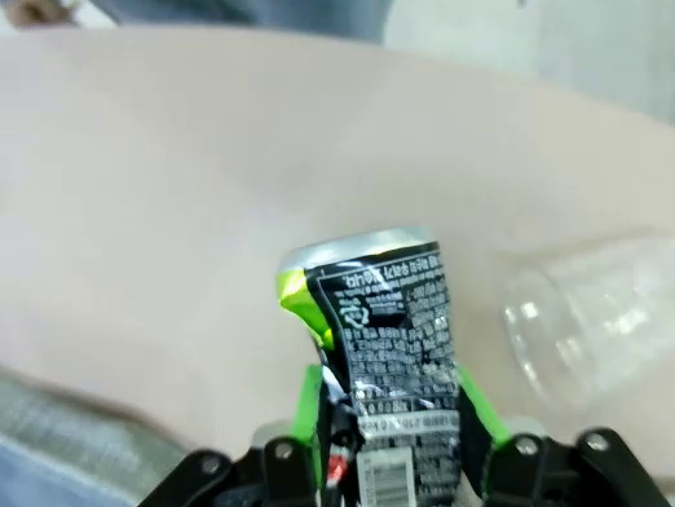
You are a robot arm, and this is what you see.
Query: Can you tell how far point <307, 137> is from the camera (inches)? Number only.
Result: 10.5
Query: How much deeper does point <32, 65> sit in the image than point <645, 455> (inches)? Number only.
Result: 1.6
Query: How far off is point <459, 133> from whoever took this picture (inches)? Number only.
Result: 10.2
Query: How far is point <475, 281> located from point <645, 455> (inches)? Number only.
Result: 6.9
Query: How far is point <471, 313> to point <459, 133> (inches)? Number only.
Result: 4.0
